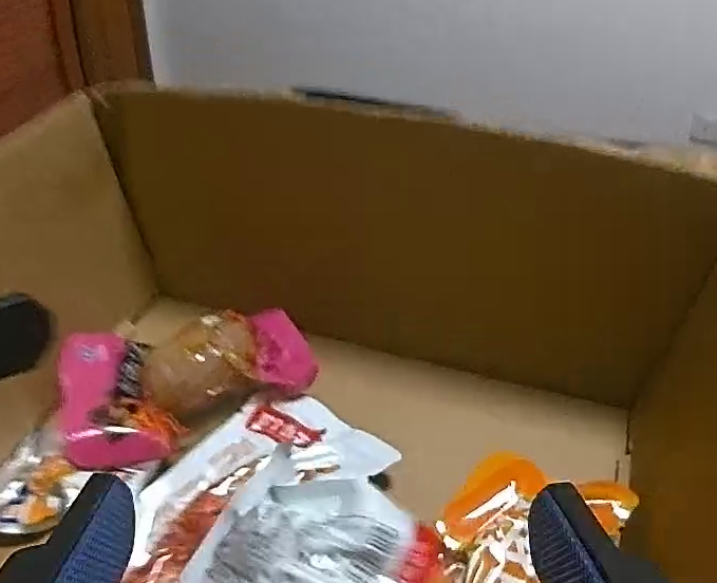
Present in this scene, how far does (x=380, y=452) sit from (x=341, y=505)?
0.132ft

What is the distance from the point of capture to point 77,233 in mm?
273

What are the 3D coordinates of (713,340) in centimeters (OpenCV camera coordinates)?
(11.7, 1.5, 19.1)

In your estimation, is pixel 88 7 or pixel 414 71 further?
pixel 414 71

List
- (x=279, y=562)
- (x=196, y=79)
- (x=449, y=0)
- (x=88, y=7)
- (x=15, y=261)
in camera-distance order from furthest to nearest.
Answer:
(x=196, y=79)
(x=449, y=0)
(x=88, y=7)
(x=15, y=261)
(x=279, y=562)

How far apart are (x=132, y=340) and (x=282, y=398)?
0.092 meters

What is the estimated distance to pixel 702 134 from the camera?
1608 mm

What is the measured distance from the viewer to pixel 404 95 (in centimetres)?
182.7

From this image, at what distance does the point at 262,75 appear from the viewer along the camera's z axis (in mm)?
1916

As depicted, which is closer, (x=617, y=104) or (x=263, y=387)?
(x=263, y=387)

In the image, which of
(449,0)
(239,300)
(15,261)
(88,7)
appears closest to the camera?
(15,261)

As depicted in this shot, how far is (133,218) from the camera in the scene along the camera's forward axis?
0.308 m

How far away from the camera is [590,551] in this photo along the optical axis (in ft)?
0.292

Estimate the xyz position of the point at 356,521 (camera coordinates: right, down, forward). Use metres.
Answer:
(0.000, 0.071, 0.191)

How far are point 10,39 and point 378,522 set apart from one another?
0.941 metres

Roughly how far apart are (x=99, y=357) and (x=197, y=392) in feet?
0.160

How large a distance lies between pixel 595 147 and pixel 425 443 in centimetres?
13.1

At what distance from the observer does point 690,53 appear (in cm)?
148.5

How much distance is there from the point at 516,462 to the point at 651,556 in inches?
2.69

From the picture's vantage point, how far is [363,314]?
28.7 cm

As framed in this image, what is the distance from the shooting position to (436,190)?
0.794 feet

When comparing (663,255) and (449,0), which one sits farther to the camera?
(449,0)

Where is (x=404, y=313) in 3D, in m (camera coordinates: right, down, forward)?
(0.020, 0.009, 0.279)
